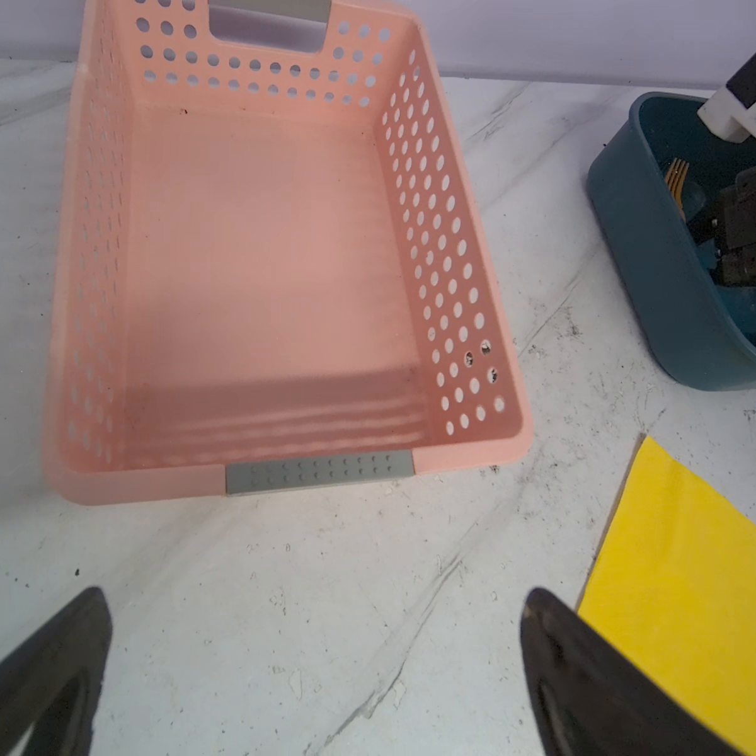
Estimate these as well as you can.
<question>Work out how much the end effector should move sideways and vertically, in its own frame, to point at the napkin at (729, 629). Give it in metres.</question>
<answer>Right by 0.269m; down by 0.177m.</answer>
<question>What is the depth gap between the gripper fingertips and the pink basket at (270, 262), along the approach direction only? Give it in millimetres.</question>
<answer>~236mm.</answer>
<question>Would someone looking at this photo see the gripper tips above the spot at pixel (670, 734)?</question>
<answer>Yes.</answer>
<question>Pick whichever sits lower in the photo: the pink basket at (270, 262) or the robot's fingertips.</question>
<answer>The robot's fingertips.</answer>
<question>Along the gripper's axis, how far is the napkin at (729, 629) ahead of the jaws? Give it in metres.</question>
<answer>~0.113m.</answer>
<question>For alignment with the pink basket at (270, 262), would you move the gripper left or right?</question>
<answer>Left.</answer>
